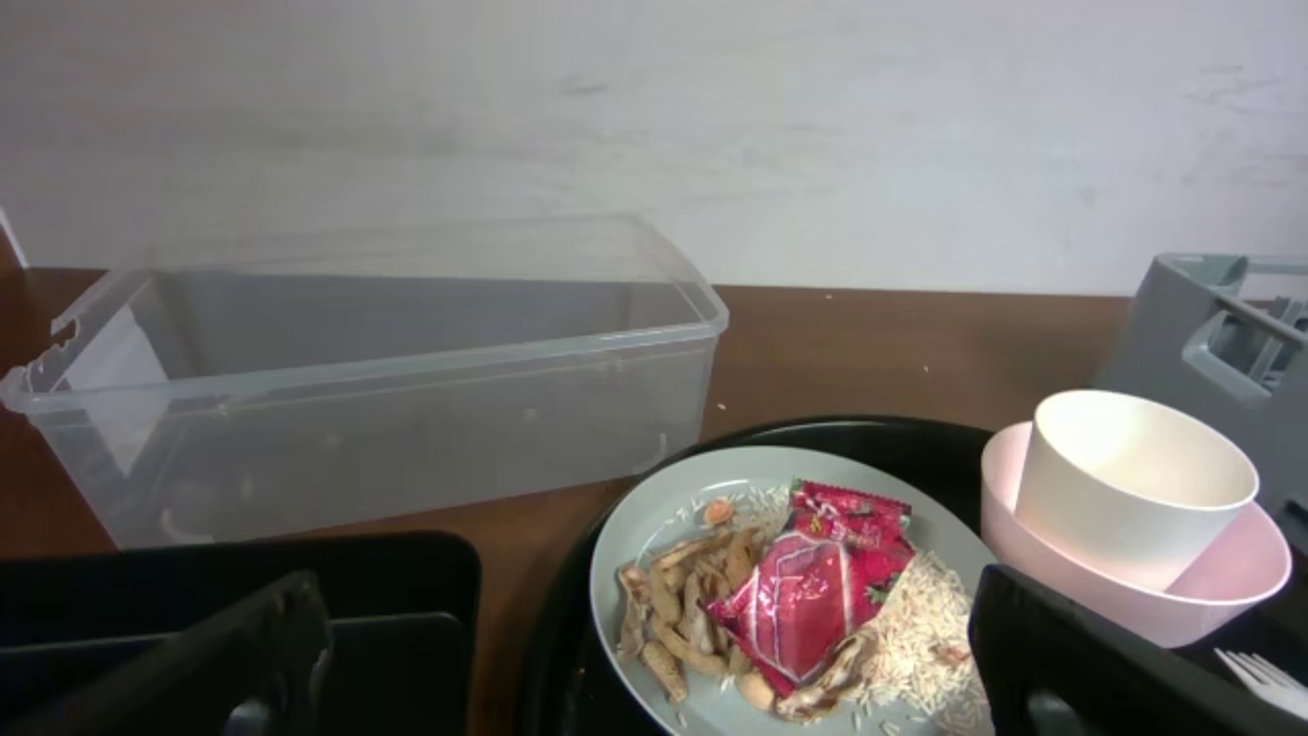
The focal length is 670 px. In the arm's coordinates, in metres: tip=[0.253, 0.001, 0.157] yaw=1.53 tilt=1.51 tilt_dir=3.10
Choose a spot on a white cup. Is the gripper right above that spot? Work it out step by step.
White cup: at (1125, 512)
Spot straight below the gripper: below the image
Error right in the image ≈ 0.183 m
Error up in the image ≈ 0.127 m
Image right, in the arm's axes = (cos(yaw), sin(yaw)) = (cos(1.53), sin(1.53)) = (0.041, 0.999)
Image up, in the arm's axes = (-sin(yaw), cos(yaw)) = (-0.999, 0.041)
Move = error right × image right + error up × image up = 0.183 × (0.041, 0.999) + 0.127 × (-0.999, 0.041) = (-0.119, 0.188) m
New position = tip + move = (0.253, 0.001) + (-0.119, 0.188) = (0.134, 0.189) m
Distance to move = √((-0.119)² + 0.188²) = 0.222 m
Lined up (within 0.02 m)? 0.222 ≥ 0.02, so no
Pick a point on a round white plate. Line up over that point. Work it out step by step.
Round white plate: at (728, 471)
Spot straight below the gripper: below the image
Error right in the image ≈ 0.045 m
Error up in the image ≈ 0.220 m
Image right, in the arm's axes = (cos(yaw), sin(yaw)) = (cos(1.53), sin(1.53)) = (0.041, 0.999)
Image up, in the arm's axes = (-sin(yaw), cos(yaw)) = (-0.999, 0.041)
Move = error right × image right + error up × image up = 0.045 × (0.041, 0.999) + 0.220 × (-0.999, 0.041) = (-0.218, 0.054) m
New position = tip + move = (0.253, 0.001) + (-0.218, 0.054) = (0.035, 0.055) m
Distance to move = √((-0.218)² + 0.054²) = 0.225 m
Lined up to begin with (within 0.02 m)? 0.225 ≥ 0.02, so no
